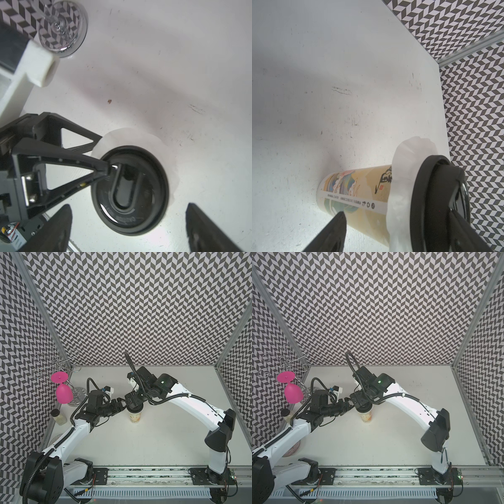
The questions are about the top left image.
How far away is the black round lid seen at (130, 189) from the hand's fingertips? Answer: approximately 55 mm
